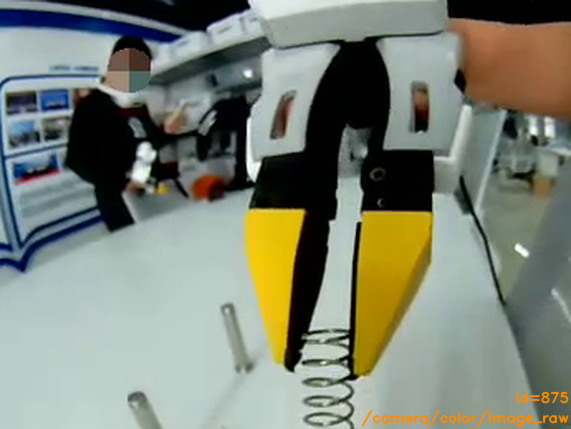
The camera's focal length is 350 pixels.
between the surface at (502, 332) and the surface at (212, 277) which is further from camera The surface at (212, 277)
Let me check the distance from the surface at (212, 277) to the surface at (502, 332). 40 cm
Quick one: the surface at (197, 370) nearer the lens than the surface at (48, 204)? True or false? True
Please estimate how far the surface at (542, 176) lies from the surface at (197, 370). 500 cm
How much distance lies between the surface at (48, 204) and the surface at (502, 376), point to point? 251 cm
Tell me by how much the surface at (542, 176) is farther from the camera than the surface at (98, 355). 347 cm
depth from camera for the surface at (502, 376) 19 cm
